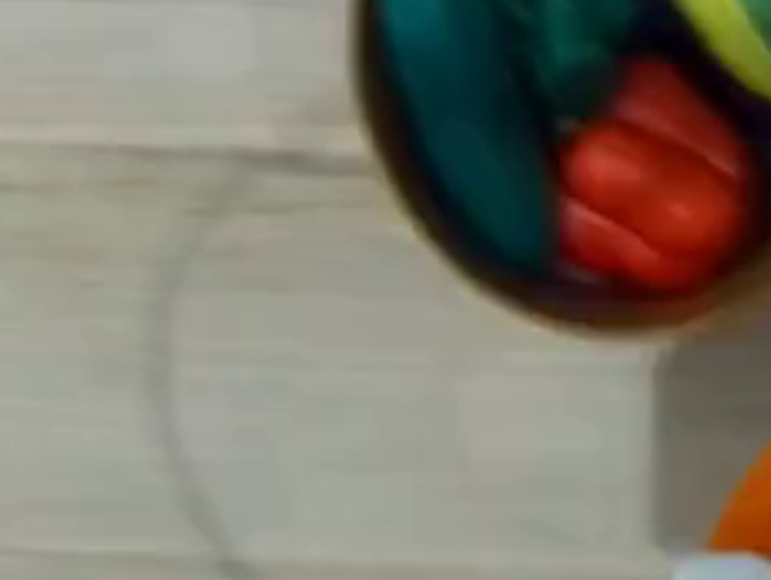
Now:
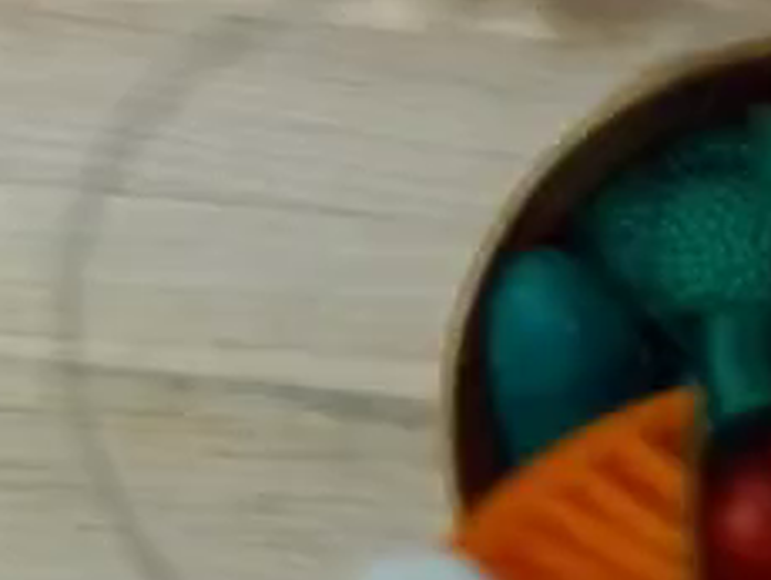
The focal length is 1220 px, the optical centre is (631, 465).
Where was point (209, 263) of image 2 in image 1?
[177, 56]
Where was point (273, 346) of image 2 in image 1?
[234, 121]
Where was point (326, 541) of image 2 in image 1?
[288, 278]
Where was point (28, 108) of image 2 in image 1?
out of view
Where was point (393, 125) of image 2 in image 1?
out of view
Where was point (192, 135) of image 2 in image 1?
out of view
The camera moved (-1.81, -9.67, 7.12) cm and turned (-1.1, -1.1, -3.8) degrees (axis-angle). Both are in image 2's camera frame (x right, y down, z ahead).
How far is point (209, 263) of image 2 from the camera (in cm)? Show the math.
Match in image 1: (177, 56)
Lens distortion: small
With the camera's turn undone = (177, 56) rotated by (1.1, 1.1, 3.8) degrees = (229, 4)
Shift in y = 4 - 263 = -259 px
Pixels from centre = 4 - 465 = -461 px
Depth = (focal length * move down - pixels from centre * move ahead) / shift = (1220 * (-9.67) - (-461) * 7.12) / (-259) = (-11797.4 - (-3282.32)) / (-259) = -8515.08 / (-259) = 32.9 cm
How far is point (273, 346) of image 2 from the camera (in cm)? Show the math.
Match in image 1: (234, 121)
Lens distortion: small
With the camera's turn undone = (234, 121) rotated by (1.1, 1.1, 3.8) degrees = (282, 73)
Shift in y = 73 - 346 = -273 px
Pixels from centre = 73 - 465 = -392 px
Depth = (focal length * move down - pixels from centre * move ahead) / shift = (1220 * (-9.67) - (-392) * 7.12) / (-273) = (-11797.4 - (-2791.04)) / (-273) = -9006.36 / (-273) = 33.0 cm
